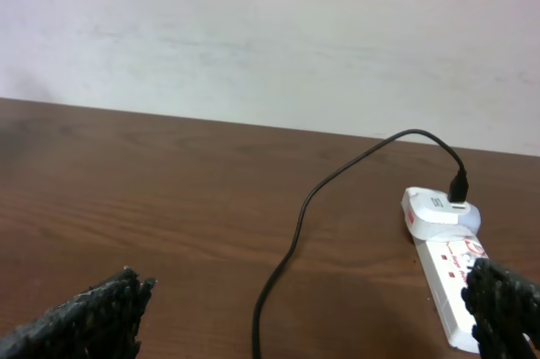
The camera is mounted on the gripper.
Query: Am I to the right of the socket located at (449, 264), meaning I should slide left?
A. Yes B. No
Result: B
Query: How far does the hand have to reach forward to get level with the socket located at (449, 264)?
A. 0.049 metres B. 0.092 metres C. 0.173 metres D. 0.026 metres
Result: C
